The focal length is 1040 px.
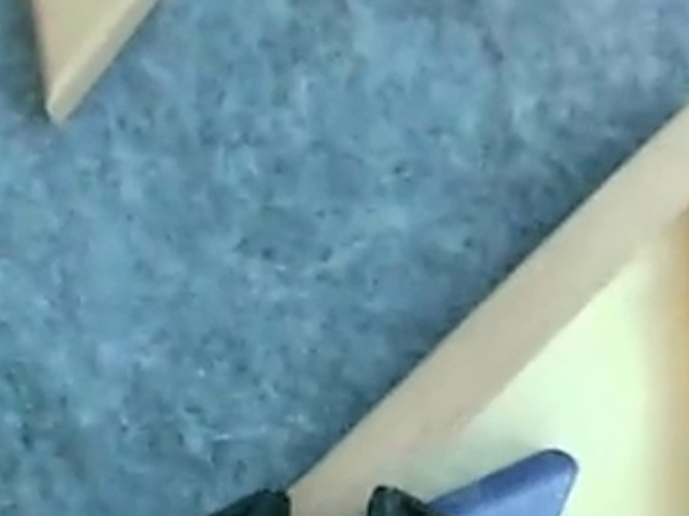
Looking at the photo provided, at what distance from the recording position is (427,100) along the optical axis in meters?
0.152

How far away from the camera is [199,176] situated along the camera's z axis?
0.149 meters

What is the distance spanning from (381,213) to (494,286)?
0.019 meters

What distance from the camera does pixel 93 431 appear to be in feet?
0.466

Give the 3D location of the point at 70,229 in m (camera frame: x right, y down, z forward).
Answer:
(-0.038, -0.004, 0.146)

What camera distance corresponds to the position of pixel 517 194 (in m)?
0.151

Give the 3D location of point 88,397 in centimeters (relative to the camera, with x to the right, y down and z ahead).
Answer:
(-3.5, 1.9, 14.3)

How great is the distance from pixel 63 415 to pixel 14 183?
3.3 centimetres

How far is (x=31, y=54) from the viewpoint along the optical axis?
150 millimetres

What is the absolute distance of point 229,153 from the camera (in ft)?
0.490

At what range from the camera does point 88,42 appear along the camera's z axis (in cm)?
14.2

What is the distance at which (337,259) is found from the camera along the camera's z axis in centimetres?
14.8

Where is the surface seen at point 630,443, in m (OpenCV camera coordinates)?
(0.040, 0.026, 0.145)

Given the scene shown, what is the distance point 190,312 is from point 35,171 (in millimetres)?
29

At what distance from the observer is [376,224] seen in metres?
0.149

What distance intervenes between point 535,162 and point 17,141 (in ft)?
0.242

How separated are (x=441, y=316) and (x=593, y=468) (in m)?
0.030
